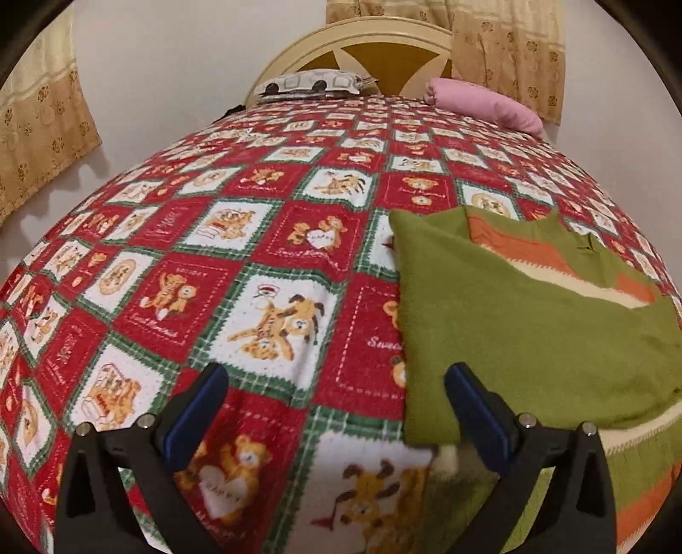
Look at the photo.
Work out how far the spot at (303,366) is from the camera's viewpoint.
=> Approximately 0.143 meters.
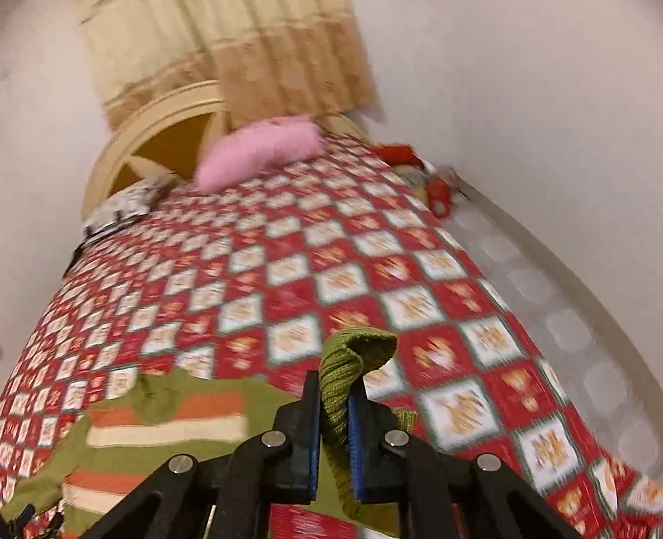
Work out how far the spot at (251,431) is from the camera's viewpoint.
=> Approximately 0.345 meters.
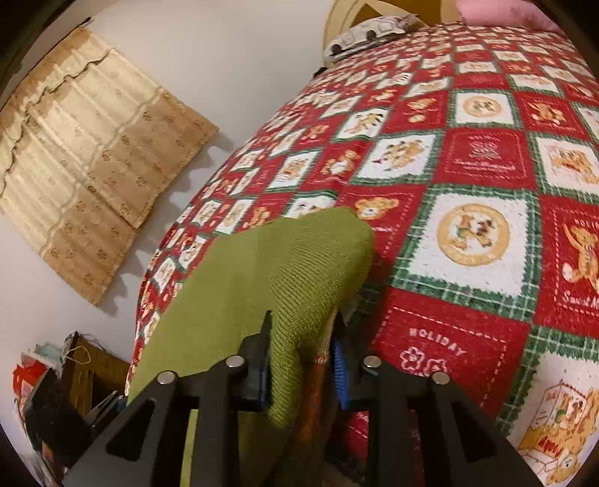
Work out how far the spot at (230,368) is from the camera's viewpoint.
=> Approximately 0.069 meters.
